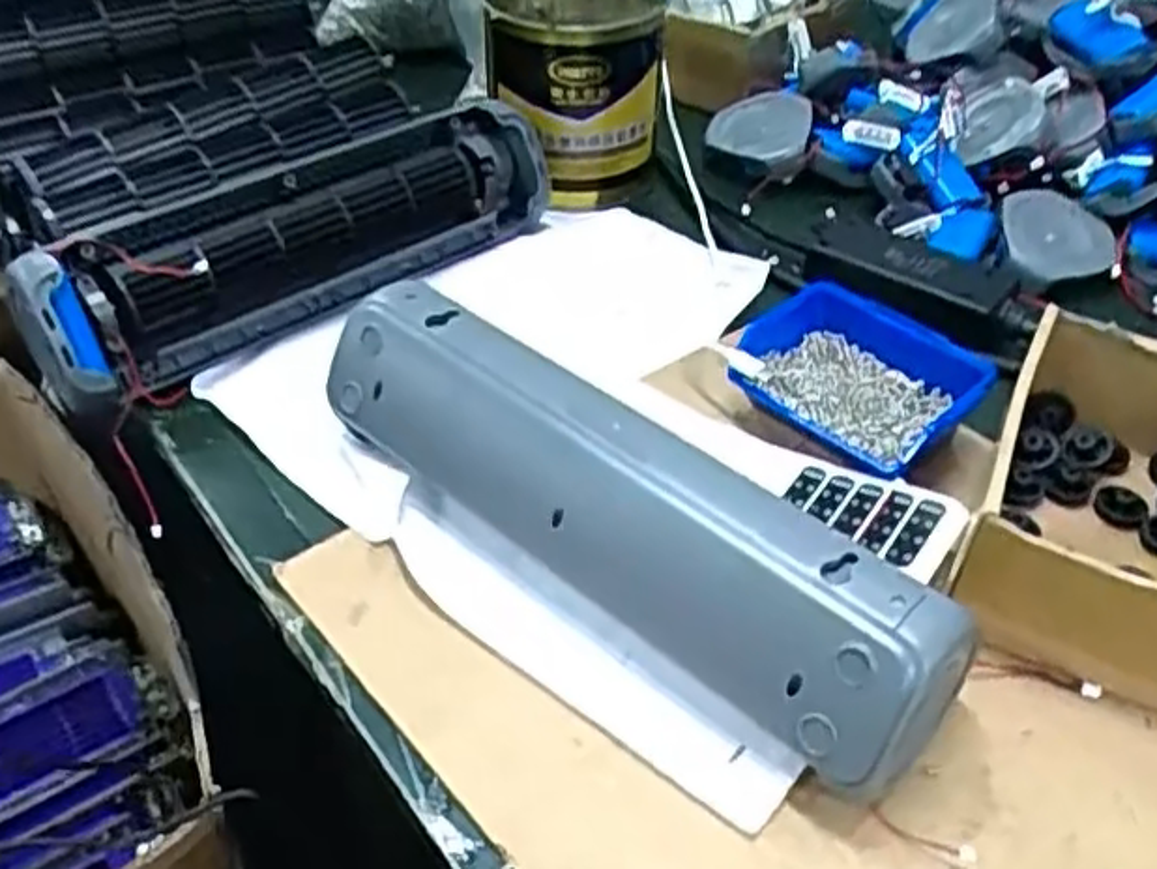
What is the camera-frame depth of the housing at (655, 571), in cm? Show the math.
Opposite edges: (333, 357), (938, 720)
True size across the line of sight: about 29.1 cm
Size in pixels = sqrt((938 - 333)^2 + (720 - 357)^2) = 706 px
Focal length: about 1070 px
Depth = focal length * true size / size in pixels = 1070 * 29.1 / 706 = 44.1 cm
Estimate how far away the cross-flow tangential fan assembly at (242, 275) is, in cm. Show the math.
Opposite edges: (27, 343), (546, 169)
True size across the line of sight: about 30.8 cm
Size in pixels = sqrt((546 - 27)^2 + (343 - 169)^2) = 547 px
Depth = focal length * true size / size in pixels = 1070 * 30.8 / 547 = 60.2 cm
